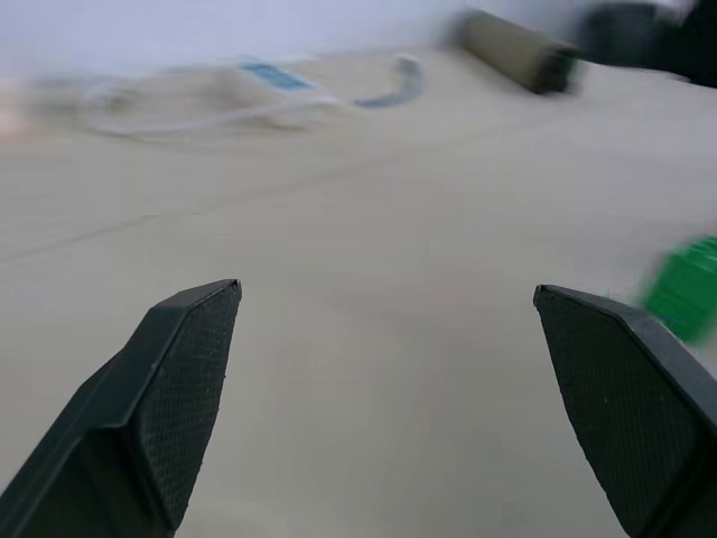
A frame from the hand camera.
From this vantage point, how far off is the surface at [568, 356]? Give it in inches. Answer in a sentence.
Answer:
In this image, the depth of the surface at [568, 356] is roughly 3.4 inches.
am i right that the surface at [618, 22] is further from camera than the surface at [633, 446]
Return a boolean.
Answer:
true
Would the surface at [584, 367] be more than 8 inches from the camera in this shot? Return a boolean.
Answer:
false
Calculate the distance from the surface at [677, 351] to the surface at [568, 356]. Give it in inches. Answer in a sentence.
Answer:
Measured in 3D, the distance from the surface at [677, 351] to the surface at [568, 356] is 0.9 inches.
